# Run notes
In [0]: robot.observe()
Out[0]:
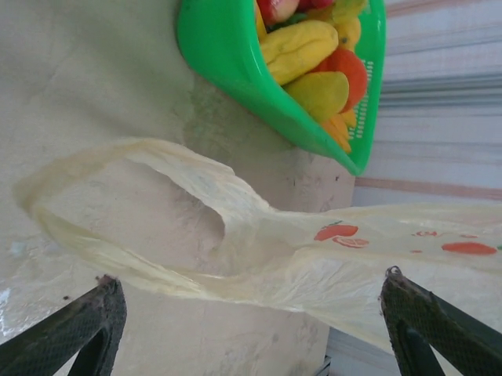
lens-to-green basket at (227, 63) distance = 224 mm
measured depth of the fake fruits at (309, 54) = 284 mm
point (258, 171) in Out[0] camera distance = 395 mm
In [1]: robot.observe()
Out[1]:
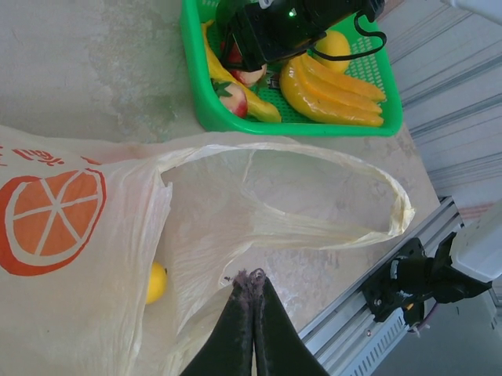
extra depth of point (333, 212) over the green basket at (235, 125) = 181 mm
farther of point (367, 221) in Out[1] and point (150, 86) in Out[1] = point (367, 221) in Out[1]
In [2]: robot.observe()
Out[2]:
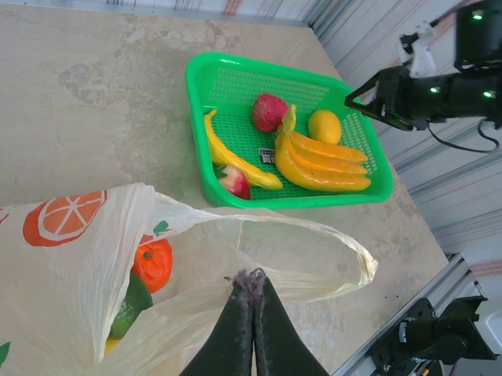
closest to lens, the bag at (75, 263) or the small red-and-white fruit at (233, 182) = the bag
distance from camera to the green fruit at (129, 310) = 284 mm
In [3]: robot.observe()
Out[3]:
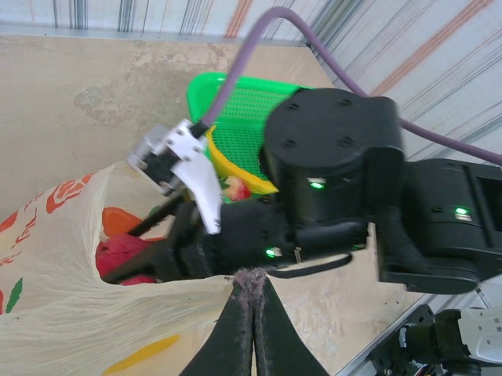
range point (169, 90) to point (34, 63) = 220 mm
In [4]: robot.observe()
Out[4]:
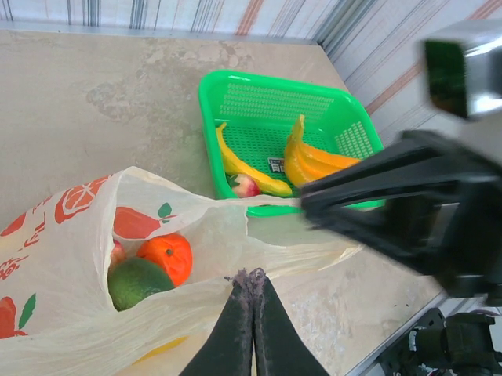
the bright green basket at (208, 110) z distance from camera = 464 mm
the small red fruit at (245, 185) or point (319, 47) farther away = point (319, 47)
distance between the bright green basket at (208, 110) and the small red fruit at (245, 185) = 129 mm
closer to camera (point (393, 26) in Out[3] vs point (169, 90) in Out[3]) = point (169, 90) in Out[3]
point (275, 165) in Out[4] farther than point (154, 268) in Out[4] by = 253 mm
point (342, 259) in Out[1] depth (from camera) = 499 mm
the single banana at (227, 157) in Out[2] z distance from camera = 480 mm
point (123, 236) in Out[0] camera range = 238 mm
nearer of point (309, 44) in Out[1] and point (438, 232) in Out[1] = point (309, 44) in Out[1]
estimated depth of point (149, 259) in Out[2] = 344 mm
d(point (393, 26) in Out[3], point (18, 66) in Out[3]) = 804 mm
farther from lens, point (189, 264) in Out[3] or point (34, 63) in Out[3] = point (34, 63) in Out[3]
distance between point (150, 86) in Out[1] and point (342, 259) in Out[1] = 389 mm
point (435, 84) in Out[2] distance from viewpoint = 386 mm
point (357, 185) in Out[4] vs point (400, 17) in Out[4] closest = point (357, 185) in Out[4]
